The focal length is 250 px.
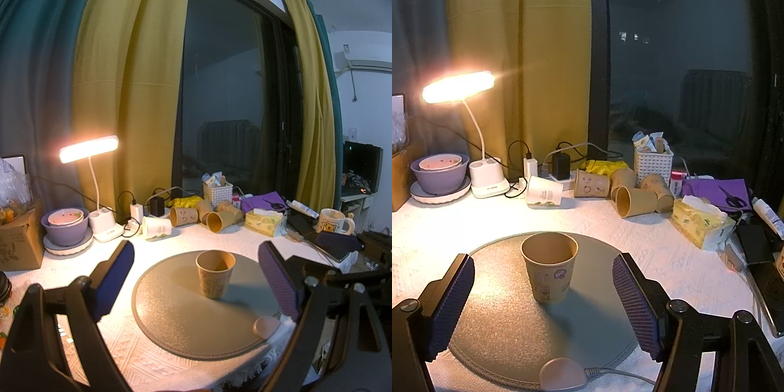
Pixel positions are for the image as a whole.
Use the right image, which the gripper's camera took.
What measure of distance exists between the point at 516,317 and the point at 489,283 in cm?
8.1

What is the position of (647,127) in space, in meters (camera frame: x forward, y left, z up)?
(0.789, -0.207, 0.227)

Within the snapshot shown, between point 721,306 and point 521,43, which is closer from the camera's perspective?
point 721,306

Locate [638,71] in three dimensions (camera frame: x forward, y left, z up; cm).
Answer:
(69.1, -17.2, 38.6)

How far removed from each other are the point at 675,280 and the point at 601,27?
0.66 m

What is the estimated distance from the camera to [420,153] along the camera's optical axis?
1.963ft

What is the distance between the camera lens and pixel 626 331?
28.2cm

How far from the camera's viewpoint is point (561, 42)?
0.52 metres

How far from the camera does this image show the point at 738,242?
0.44 m

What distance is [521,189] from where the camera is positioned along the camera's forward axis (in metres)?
0.64

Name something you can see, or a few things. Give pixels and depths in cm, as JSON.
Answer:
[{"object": "round grey mat", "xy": [507, 325], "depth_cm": 27.3}, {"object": "lit desk lamp", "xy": [458, 87], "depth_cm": 41.2}, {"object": "paper cup", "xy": [549, 266], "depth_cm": 27.5}]

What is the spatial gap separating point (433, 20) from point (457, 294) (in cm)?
67.5

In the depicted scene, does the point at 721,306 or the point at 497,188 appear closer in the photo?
the point at 721,306

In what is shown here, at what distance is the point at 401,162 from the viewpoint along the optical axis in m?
0.49

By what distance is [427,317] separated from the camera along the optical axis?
62 mm

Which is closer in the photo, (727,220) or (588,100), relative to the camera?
(727,220)

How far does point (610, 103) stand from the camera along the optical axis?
705mm

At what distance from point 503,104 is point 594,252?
43.2 cm
